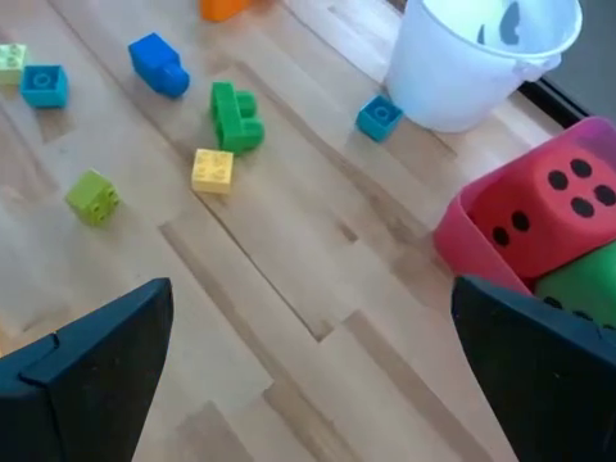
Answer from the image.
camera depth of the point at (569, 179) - 32 cm.
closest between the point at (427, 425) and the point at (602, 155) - The point at (427, 425).
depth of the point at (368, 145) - 41 cm.
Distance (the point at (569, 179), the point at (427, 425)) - 21 cm.
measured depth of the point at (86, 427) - 7 cm.
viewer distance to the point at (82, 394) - 6 cm.
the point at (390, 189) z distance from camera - 39 cm.
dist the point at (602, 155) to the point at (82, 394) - 45 cm.
